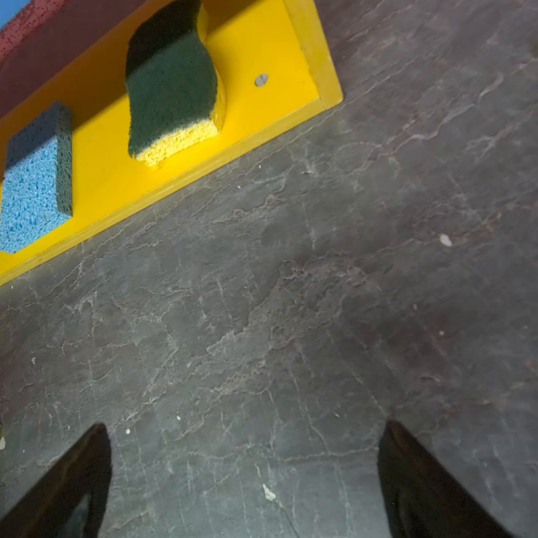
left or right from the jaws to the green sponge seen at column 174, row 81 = left
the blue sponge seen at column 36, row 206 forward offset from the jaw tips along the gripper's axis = 209mm
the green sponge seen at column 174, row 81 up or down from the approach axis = up
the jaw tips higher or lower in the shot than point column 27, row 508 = higher
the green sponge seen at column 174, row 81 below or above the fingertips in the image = above
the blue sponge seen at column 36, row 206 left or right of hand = left
